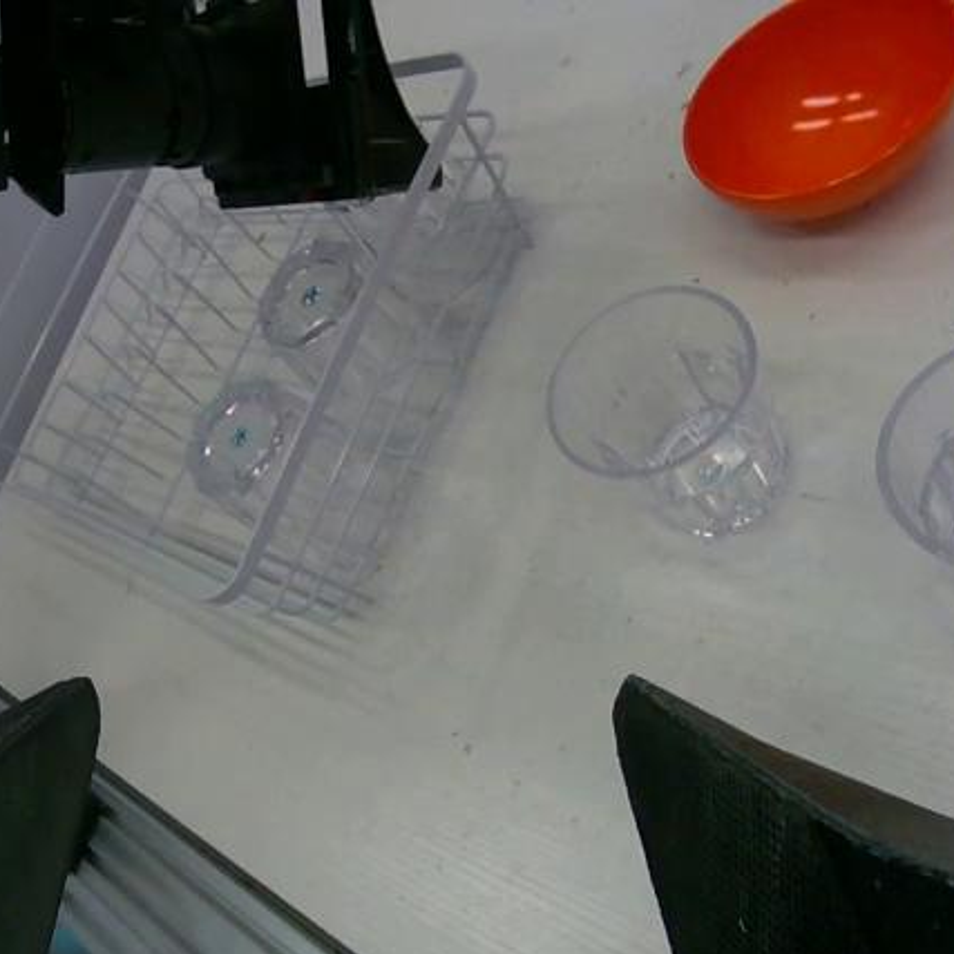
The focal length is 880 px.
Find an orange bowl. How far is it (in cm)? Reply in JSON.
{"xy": [830, 99], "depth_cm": 40.3}
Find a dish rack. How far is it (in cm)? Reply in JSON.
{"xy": [345, 447], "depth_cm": 52.1}
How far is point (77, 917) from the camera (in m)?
0.56
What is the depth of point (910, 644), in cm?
33.2
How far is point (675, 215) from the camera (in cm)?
46.3
